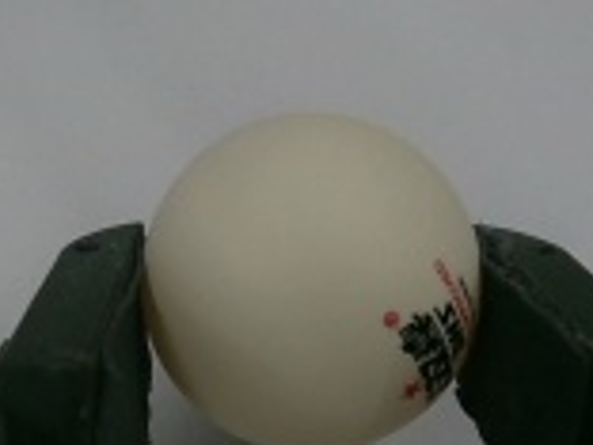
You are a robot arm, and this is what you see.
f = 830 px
Range to the cream ping-pong ball at (309,283) in centimeters? Tell me briefly.
Estimated at 7.3 cm.
Give the 3D distance separating the cream ping-pong ball at (309,283) and the point at (477,66). I need it in centimeters. Tell me briefly.
10.6 cm
Tell me how far into the scene the point at (275,77) sits, measured from the camera. I need it in centimeters. Tell me briefly.
The depth is 15.7 cm.
